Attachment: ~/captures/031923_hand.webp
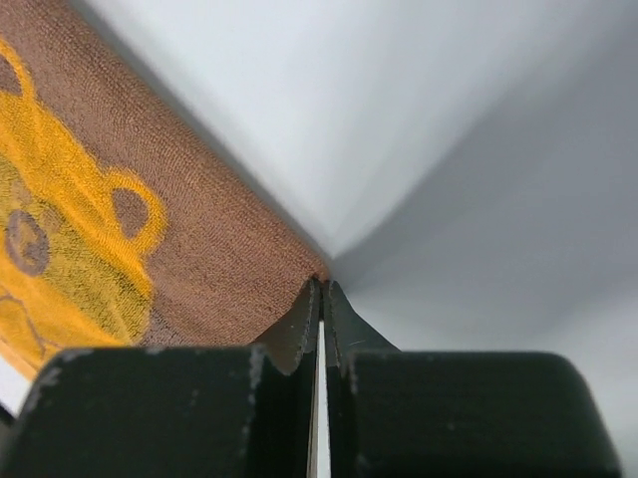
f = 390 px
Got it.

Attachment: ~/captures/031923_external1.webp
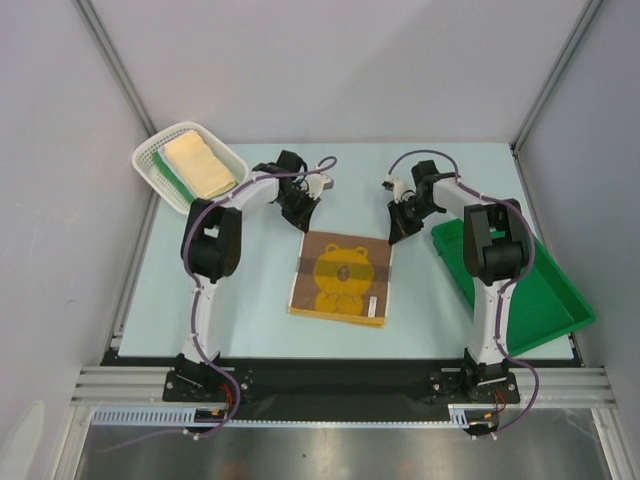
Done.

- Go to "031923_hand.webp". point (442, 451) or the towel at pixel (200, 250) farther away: the towel at pixel (200, 250)
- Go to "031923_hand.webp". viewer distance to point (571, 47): 3 inches
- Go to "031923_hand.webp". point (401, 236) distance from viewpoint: 5 inches
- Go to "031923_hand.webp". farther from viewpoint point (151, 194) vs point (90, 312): point (90, 312)
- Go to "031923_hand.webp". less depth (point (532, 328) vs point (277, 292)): point (532, 328)
